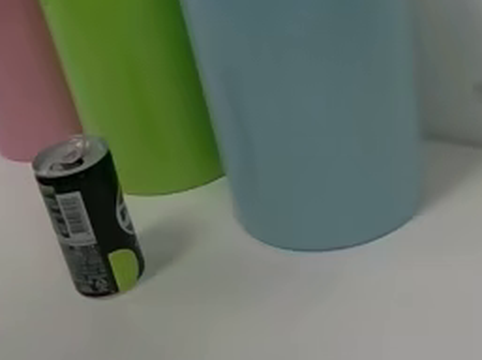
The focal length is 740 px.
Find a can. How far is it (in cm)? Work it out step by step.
Position in the image: (90, 218)
Endpoints: (63, 140), (119, 292)
Span in pixels = sqrt((119 - 63)^2 + (292 - 140)^2) = 162 px
Actual span: about 11.2 cm
Depth = focal length * actual span / span in pixels = 740 * 11.2 / 162 = 51.2 cm
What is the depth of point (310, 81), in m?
0.46
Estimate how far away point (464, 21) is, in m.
0.57
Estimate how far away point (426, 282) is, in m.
0.47
